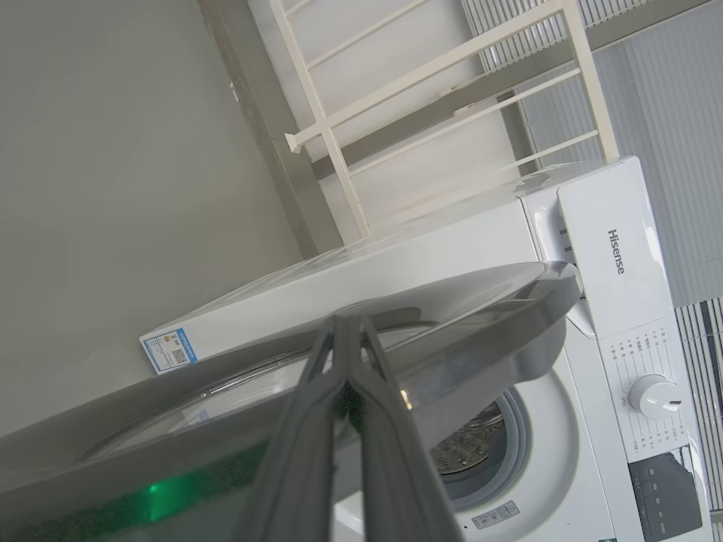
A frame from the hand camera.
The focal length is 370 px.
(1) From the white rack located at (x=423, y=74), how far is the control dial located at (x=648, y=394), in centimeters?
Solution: I get 102.8 cm.
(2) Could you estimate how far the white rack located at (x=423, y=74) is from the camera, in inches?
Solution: Its depth is about 43.1 in.
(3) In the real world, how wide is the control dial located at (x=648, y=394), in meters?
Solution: 0.062 m
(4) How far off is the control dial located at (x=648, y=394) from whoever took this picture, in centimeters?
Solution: The control dial located at (x=648, y=394) sits about 43.9 cm away.
